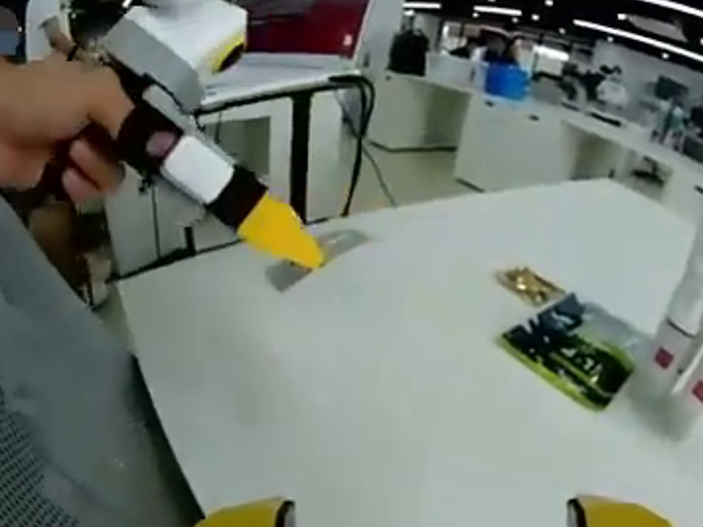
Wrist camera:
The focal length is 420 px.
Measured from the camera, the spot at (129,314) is 357 millimetres away.
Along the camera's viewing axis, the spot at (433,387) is 306 millimetres out.
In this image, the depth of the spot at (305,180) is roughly 828 millimetres.
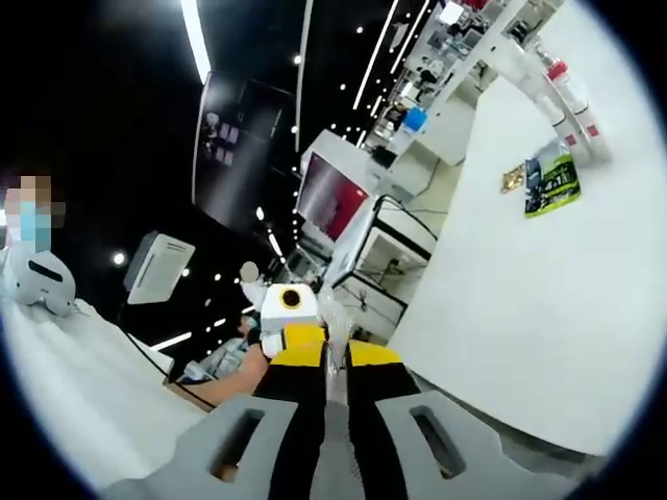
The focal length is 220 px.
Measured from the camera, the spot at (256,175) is 675 millimetres away.
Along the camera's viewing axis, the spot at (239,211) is 802 millimetres out.
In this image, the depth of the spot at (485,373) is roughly 185 millimetres.
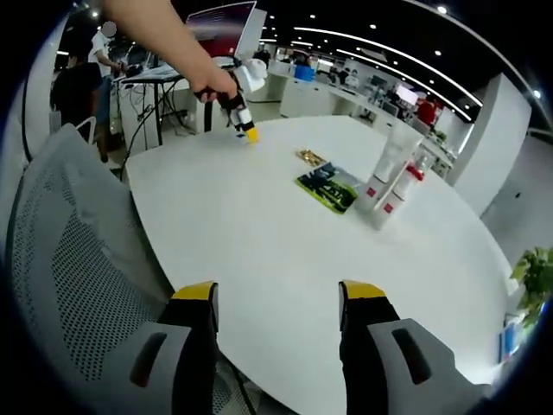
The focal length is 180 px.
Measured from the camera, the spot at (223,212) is 270 millimetres away.
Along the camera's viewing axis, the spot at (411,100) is 3130 millimetres out.
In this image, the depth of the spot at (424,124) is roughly 2508 millimetres.
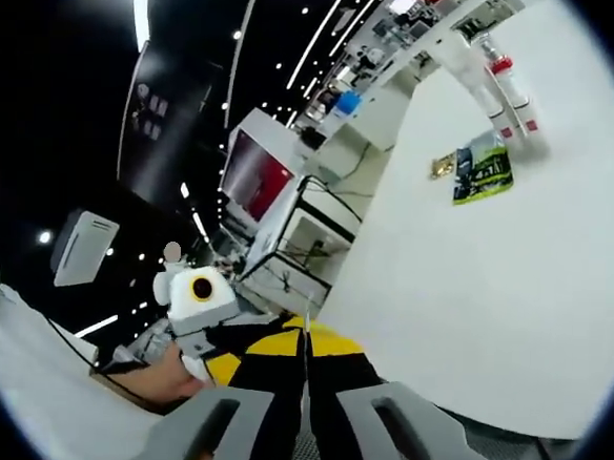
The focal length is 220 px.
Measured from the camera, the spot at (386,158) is 2839 millimetres away.
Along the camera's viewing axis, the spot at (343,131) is 3493 millimetres out.
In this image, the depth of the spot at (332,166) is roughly 3815 millimetres.
